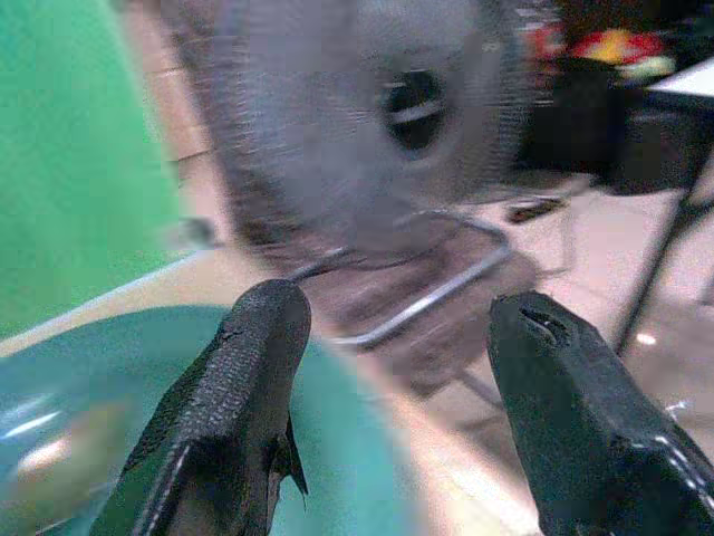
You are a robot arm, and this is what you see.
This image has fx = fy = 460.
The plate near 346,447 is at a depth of 16.1 centimeters.
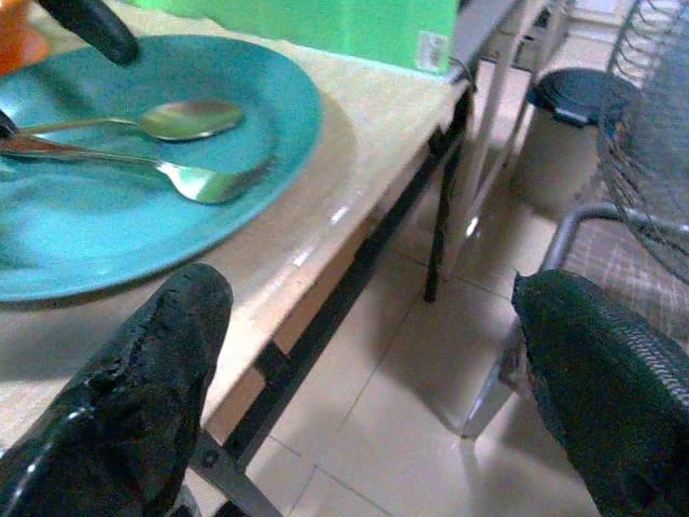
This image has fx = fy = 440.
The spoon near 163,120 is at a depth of 26.7 centimeters.
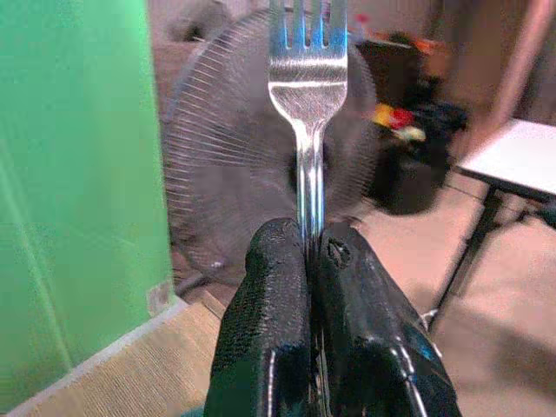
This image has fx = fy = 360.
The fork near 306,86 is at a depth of 11.1 centimeters.
